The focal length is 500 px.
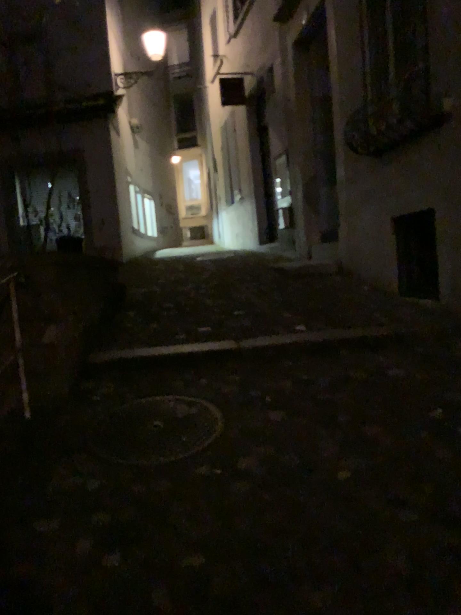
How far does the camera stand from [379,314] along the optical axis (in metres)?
4.10

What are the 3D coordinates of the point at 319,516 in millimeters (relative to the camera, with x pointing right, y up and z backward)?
(338, -811, -1884)

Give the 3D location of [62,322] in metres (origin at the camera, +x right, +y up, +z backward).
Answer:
(-0.99, -0.13, -2.98)

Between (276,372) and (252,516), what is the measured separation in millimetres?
1356

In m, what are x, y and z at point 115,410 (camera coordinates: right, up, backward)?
(-0.64, -0.61, -2.79)

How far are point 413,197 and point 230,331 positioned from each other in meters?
1.95

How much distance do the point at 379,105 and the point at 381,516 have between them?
3163 millimetres

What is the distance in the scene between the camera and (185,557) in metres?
1.70

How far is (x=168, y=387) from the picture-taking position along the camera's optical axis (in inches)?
120

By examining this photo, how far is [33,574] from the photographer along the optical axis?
1.66m

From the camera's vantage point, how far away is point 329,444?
7.78 feet

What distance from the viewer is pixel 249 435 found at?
8.11 ft

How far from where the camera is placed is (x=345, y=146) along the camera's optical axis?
4.80m

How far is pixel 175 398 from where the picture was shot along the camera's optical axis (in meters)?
2.89

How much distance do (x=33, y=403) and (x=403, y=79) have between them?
11.3 ft

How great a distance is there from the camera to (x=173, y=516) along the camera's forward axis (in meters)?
1.90

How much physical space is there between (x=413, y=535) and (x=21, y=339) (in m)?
2.22
